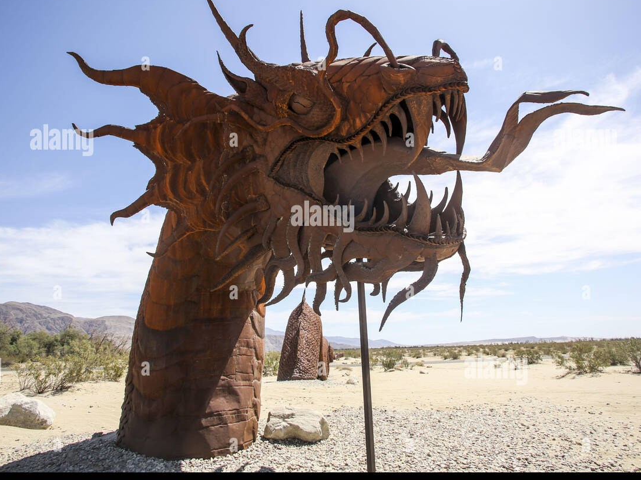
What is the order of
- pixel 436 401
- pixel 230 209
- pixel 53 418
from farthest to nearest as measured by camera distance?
1. pixel 436 401
2. pixel 53 418
3. pixel 230 209

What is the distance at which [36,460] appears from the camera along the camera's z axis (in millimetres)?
4238

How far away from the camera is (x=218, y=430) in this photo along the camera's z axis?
3.92 metres

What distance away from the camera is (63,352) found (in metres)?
24.3

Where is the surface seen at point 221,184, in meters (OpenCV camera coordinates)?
(-0.78, -0.44, 3.43)

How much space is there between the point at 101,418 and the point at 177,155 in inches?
236

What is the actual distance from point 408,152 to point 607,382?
512 inches

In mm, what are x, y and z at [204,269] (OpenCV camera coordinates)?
(-1107, 283, 4139)

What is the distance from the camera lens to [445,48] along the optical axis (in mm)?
2909

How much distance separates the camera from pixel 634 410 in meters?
7.26

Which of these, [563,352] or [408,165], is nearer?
[408,165]

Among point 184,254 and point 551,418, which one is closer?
point 184,254

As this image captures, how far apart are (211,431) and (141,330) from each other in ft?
3.98

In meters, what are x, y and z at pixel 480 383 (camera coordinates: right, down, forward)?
(4.93, 4.41, 13.22)

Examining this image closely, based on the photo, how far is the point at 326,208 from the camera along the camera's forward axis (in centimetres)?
280

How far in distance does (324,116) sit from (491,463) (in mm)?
3440

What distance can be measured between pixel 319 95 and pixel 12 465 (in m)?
4.47

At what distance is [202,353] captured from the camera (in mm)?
4026

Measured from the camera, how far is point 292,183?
2954mm

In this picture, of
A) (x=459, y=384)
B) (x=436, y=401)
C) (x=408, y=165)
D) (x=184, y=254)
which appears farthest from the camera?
(x=459, y=384)

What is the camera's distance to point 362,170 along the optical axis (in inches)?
114

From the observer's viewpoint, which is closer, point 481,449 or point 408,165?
point 408,165

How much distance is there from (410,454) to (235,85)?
379cm
